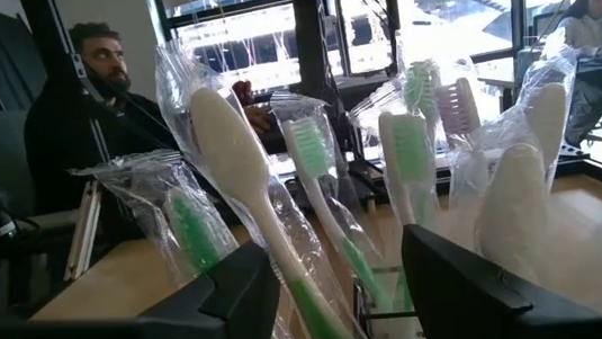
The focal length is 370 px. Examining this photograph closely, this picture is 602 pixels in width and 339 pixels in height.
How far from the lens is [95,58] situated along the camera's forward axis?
3.898 ft

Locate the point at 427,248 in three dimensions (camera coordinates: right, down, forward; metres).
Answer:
(0.030, 0.019, 0.086)

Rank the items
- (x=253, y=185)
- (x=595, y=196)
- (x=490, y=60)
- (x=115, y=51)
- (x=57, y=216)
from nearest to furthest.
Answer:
(x=253, y=185)
(x=595, y=196)
(x=57, y=216)
(x=115, y=51)
(x=490, y=60)

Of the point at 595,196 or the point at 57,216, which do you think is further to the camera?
the point at 57,216

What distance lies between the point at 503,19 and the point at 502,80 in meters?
1.432

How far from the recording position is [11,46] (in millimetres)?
2403

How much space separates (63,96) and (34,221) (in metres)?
0.290

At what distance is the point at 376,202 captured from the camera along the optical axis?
54.6cm

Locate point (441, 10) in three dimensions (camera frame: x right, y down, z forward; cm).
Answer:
(124.6, -140.3, 318.3)

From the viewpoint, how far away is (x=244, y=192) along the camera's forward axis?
108 millimetres

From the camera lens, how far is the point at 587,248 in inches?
13.37

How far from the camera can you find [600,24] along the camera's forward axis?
2325mm

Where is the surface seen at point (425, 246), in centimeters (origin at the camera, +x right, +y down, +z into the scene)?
(3.0, 1.9, 8.7)

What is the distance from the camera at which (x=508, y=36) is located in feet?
10.339

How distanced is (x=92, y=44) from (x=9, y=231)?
0.748 meters

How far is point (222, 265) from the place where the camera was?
0.077 metres

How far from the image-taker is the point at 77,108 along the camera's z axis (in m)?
0.548

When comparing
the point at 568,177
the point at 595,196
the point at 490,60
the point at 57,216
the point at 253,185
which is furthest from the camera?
the point at 490,60

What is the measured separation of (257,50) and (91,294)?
10.361 feet

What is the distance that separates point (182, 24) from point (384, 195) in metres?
3.343

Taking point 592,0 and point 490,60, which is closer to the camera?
point 592,0

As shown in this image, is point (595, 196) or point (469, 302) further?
point (595, 196)

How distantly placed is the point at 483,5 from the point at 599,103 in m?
1.303
